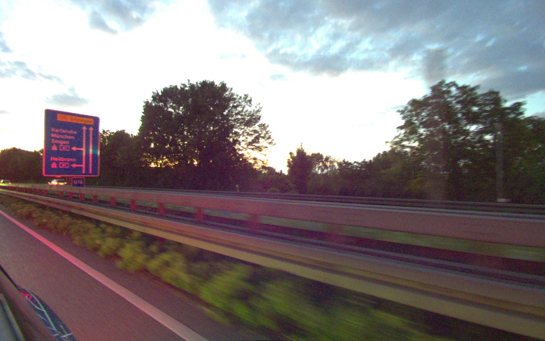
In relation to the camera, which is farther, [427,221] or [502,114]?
[502,114]

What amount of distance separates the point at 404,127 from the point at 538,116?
83.7 ft

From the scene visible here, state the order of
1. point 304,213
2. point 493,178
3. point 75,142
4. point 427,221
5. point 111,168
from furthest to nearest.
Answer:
point 111,168 > point 493,178 > point 75,142 > point 304,213 > point 427,221

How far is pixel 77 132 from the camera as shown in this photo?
49.3 feet

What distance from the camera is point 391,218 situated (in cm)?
1235

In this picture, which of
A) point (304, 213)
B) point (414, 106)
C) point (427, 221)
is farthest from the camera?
point (414, 106)

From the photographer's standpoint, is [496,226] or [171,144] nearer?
[496,226]

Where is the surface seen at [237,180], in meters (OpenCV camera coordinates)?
(-3.36, 1.11, 30.87)

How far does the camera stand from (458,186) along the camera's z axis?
25.8 m

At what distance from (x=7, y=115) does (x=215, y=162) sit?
16328 mm

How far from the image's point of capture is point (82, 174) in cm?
1517

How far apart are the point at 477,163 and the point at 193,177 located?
1128 inches

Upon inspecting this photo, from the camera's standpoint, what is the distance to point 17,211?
1115cm

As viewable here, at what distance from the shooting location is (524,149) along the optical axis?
82.4 feet

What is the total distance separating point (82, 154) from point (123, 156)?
89.4 ft

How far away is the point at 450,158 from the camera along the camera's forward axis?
24447 mm

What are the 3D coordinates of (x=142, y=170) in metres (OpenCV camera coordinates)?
(-17.79, 0.14, 39.96)

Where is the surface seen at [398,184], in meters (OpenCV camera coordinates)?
(12.61, 1.44, 27.43)

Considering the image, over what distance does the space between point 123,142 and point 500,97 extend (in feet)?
143

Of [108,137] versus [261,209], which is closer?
[261,209]

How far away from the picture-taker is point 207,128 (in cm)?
2971

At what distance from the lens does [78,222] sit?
7.67 metres

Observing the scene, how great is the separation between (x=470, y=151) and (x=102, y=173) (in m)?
28.2
